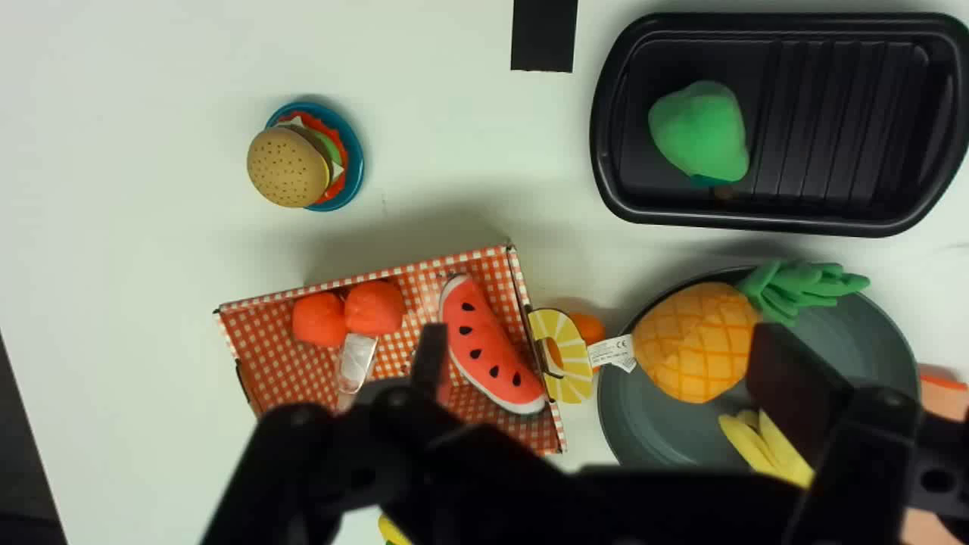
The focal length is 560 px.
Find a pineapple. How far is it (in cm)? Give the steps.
Position in the image: (694, 330)
Opposite edges: (651, 378), (804, 263)
Span in the image = √((804 − 651)² + (378 − 263)²) = 191 px
Actual span ≈ 13.7 cm
Distance from the camera = focal length × actual span ÷ span in the image = 560 × 13.7 ÷ 191 = 40.2 cm
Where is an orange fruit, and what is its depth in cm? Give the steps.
Position in the image: (318, 309)
Opposite edges: (292, 319), (344, 319)
Span in the image = 344 − 292 = 52 px
Actual span ≈ 4.8 cm
Distance from the camera = focal length × actual span ÷ span in the image = 560 × 4.8 ÷ 52 = 51.7 cm
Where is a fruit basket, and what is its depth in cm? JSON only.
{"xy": [284, 365], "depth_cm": 52.0}
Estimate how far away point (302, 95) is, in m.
0.490
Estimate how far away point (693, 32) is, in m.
0.402
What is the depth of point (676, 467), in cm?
52.5
